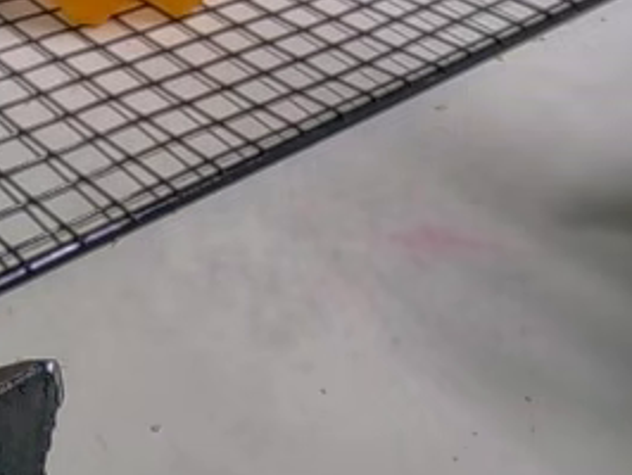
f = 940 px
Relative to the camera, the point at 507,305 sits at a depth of 18.2 centimeters.
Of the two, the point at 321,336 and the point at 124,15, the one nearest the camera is the point at 321,336.
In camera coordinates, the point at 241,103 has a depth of 23.1 centimeters.
